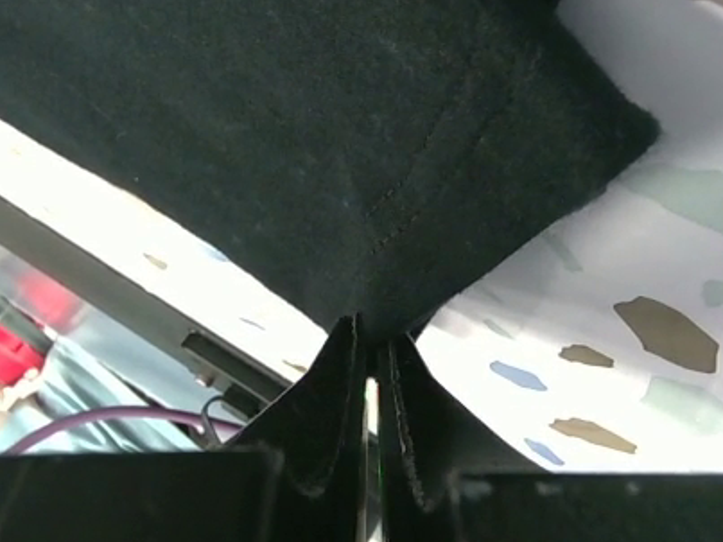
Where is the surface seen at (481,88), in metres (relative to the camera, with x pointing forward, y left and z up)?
(0.085, -0.015, 0.022)

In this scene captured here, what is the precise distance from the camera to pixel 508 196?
3.85 inches

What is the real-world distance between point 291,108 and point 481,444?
0.063m

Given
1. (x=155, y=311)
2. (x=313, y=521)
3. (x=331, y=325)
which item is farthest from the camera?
(x=155, y=311)

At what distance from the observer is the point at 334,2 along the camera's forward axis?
0.089 meters

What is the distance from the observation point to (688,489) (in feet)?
0.108

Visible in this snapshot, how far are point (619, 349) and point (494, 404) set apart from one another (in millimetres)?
73

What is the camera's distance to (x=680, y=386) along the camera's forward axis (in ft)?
0.431

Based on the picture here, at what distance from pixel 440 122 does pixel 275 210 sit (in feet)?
0.215

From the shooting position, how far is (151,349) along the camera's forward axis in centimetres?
48.0

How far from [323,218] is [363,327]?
2.3cm

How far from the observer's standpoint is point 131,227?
263 mm

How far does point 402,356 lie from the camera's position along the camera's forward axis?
119 millimetres

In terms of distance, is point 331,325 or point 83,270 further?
point 83,270

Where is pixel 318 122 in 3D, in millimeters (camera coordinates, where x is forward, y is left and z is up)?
(115, 7, 24)

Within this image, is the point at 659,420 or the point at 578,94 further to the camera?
the point at 659,420

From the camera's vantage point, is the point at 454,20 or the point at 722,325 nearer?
the point at 454,20

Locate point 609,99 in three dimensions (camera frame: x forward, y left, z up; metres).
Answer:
(0.078, -0.028, 0.019)

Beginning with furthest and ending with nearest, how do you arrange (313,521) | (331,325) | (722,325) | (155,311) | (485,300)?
(155,311) > (331,325) > (485,300) > (722,325) > (313,521)

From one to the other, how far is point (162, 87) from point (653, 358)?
106 mm

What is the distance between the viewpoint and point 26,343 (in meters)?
1.119

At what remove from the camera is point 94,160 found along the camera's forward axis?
18.5 cm
